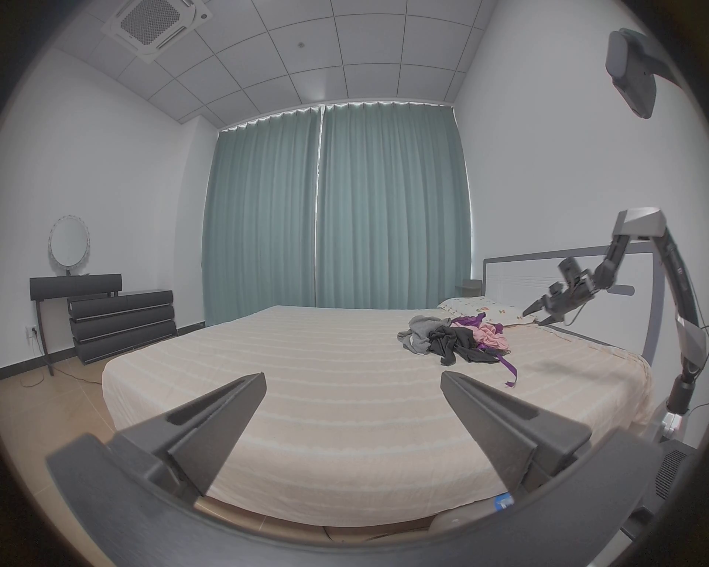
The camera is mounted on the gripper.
1. Who is nearer to the camera, the spot at pixel (415, 313) or the spot at pixel (226, 292)?
The spot at pixel (415, 313).
2. Taking the spot at pixel (322, 367) as the closer one, how much farther is the spot at pixel (341, 117)?
1.3 m.
3. If I'm looking through this camera, how far away is the spot at pixel (477, 291)?
1.7 m.
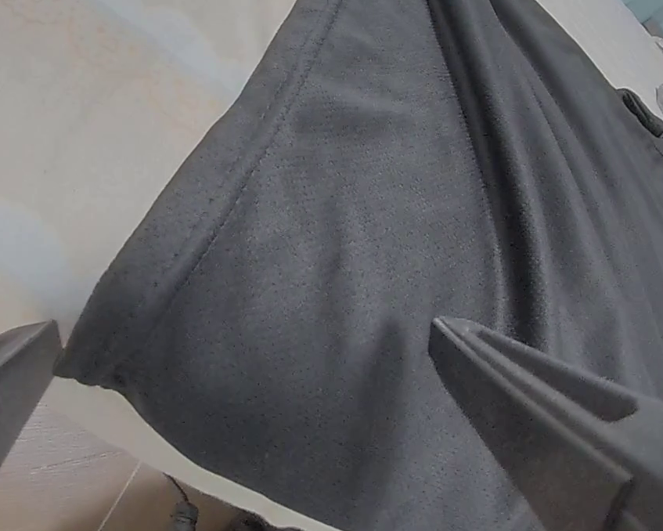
4. Who is nearer to the camera, the spot at pixel (325, 167) or the spot at pixel (144, 149)?
The spot at pixel (144, 149).
5. If I'm looking through this camera, how far away is the spot at pixel (243, 337)?
0.1 m.
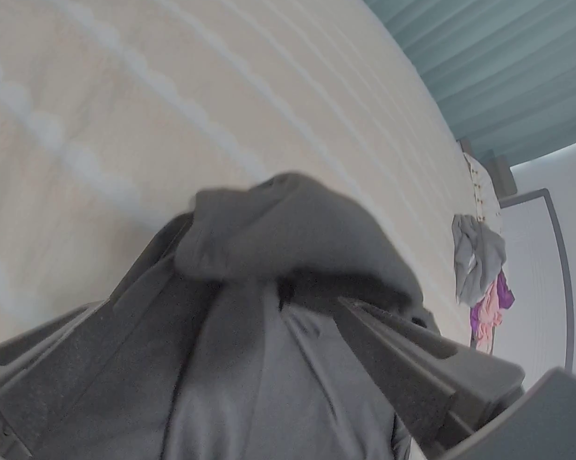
6. Who is nearer to the camera, the spot at pixel (255, 60) or the spot at pixel (264, 10)?
The spot at pixel (255, 60).
7. If I'm looking through this camera, how far away is the spot at pixel (297, 83)?
0.2 m.
